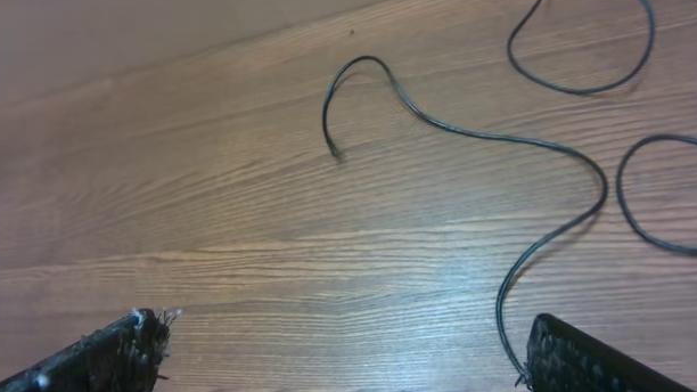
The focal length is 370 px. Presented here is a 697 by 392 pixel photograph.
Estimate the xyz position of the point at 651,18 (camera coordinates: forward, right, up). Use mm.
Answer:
(430, 359, 210)

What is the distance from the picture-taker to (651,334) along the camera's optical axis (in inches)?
12.22

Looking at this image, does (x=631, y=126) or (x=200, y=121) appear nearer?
(x=631, y=126)

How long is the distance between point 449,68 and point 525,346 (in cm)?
34.4

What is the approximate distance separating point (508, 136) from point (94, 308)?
57.4cm

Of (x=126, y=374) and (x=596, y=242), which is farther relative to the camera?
(x=596, y=242)

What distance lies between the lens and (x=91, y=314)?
493 millimetres

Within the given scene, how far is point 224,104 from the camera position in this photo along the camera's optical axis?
0.588 metres

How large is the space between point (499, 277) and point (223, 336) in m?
0.310

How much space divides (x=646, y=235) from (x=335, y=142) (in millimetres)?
349

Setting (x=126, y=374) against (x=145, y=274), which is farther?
(x=145, y=274)

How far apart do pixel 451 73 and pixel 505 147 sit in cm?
13.1

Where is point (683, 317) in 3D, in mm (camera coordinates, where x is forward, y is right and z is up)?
(309, 285, -103)

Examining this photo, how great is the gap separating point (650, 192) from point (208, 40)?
0.675m

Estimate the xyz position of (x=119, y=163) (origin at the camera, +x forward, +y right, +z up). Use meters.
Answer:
(0.603, -0.374, 0.053)

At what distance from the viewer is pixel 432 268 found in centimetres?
38.7

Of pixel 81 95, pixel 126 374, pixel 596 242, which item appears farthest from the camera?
pixel 81 95

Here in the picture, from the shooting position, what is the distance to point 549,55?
45.2 centimetres

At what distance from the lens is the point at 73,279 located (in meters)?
0.528

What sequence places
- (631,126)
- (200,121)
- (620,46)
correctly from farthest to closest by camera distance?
(200,121) > (620,46) > (631,126)

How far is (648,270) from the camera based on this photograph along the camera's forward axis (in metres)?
0.330

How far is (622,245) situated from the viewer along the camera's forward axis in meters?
0.344

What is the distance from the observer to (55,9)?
0.596 metres
